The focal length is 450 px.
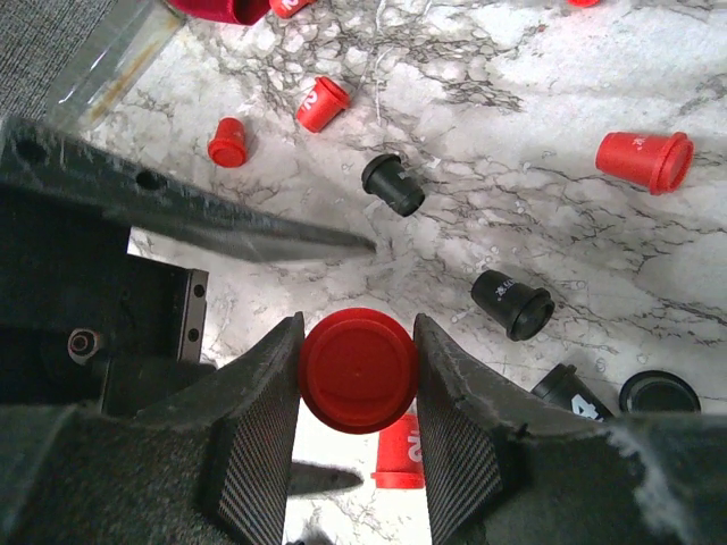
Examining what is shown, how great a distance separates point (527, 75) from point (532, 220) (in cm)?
11.6

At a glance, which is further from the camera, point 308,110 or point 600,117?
point 308,110

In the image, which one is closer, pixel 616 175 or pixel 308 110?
pixel 616 175

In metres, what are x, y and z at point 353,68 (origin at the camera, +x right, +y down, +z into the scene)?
(-0.011, -0.190, 0.409)

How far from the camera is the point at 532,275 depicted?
11.47 inches

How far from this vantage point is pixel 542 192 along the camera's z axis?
0.302m

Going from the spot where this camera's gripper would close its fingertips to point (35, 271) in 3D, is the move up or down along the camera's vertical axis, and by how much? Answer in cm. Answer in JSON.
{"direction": "up", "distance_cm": 1.9}

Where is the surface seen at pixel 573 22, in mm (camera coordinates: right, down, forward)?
(153, -186, 325)

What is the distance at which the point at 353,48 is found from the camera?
0.416 metres

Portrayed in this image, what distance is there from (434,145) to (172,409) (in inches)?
12.39

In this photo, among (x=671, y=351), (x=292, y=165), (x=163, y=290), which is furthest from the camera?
(x=292, y=165)

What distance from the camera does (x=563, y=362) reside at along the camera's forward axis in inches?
10.62

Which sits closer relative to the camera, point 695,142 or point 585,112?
point 695,142

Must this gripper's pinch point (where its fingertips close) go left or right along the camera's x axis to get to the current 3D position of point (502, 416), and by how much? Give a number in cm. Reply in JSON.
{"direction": "right", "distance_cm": 2.7}

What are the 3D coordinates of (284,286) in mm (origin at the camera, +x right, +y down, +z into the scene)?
(-69, 10, 378)

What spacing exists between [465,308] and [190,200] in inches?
8.10

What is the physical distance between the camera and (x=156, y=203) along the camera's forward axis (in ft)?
0.483

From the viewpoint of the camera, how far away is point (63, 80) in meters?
0.577

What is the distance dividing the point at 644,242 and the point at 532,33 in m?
0.184

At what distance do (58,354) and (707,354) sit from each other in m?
0.306

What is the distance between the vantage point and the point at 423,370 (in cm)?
12.0

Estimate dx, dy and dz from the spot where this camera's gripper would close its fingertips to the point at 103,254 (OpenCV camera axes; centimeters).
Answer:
(-8.9, -2.5, 1.0)

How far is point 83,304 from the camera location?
0.502 feet

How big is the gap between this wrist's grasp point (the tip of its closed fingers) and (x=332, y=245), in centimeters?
3.3

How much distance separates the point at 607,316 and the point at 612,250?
41 mm

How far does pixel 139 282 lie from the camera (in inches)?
7.28

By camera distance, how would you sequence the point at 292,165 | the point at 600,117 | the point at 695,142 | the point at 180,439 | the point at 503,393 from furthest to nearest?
the point at 292,165 → the point at 600,117 → the point at 695,142 → the point at 503,393 → the point at 180,439
